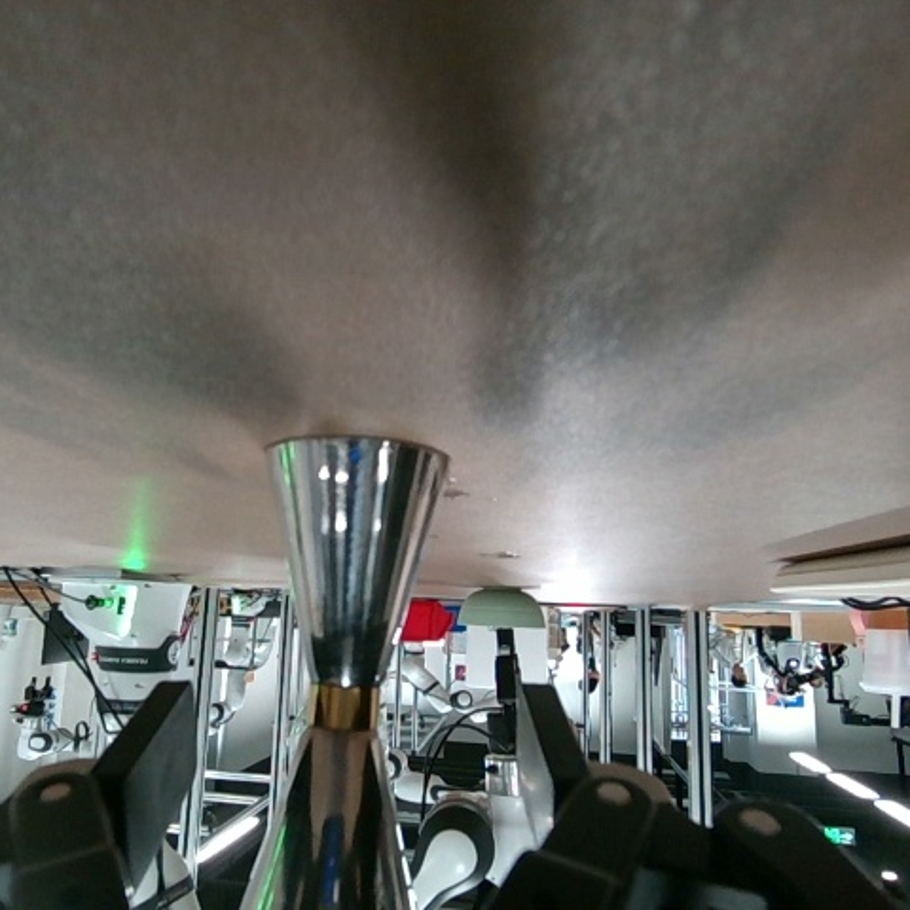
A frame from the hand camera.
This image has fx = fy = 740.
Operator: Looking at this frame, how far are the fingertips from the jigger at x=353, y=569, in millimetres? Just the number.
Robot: 43
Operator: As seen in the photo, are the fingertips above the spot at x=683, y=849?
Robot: yes
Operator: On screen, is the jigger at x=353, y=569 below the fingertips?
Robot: no
